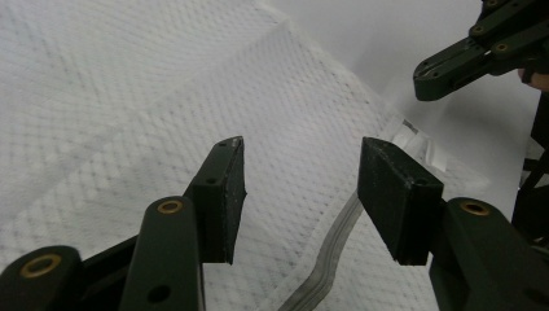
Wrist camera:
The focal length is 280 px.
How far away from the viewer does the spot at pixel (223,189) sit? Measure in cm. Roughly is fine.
Around 8cm.
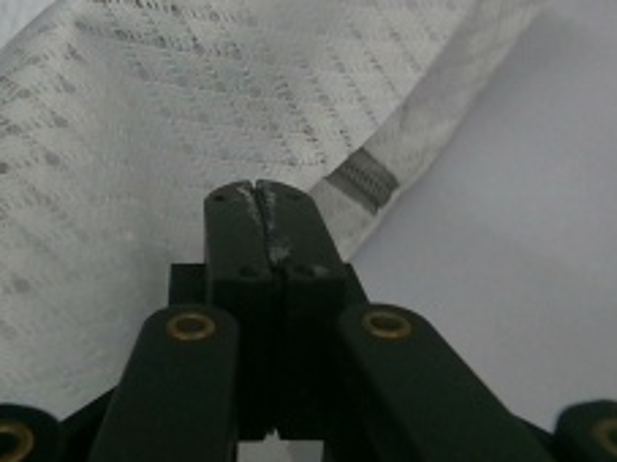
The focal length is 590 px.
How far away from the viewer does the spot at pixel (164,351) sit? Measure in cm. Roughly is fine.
Around 7cm.
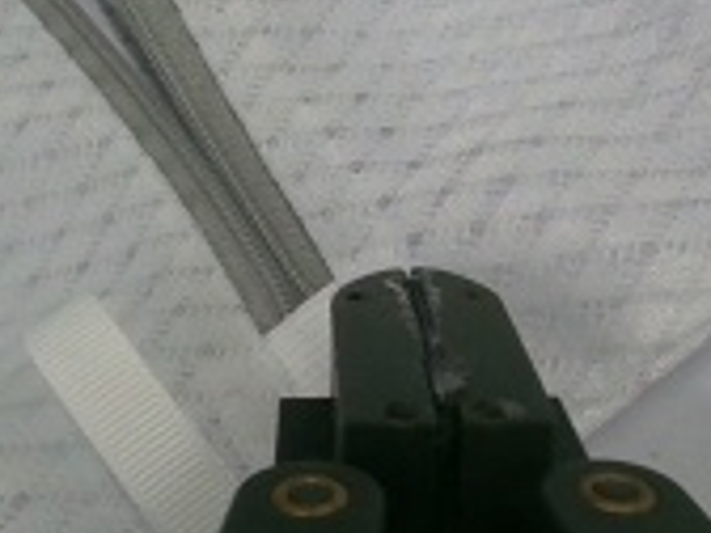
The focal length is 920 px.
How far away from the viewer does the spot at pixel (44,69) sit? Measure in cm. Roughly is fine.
Around 15cm.
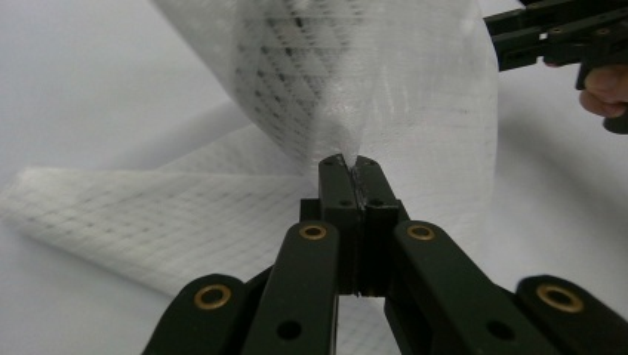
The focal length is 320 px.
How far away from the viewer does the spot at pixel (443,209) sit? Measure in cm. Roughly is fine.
Around 22cm.
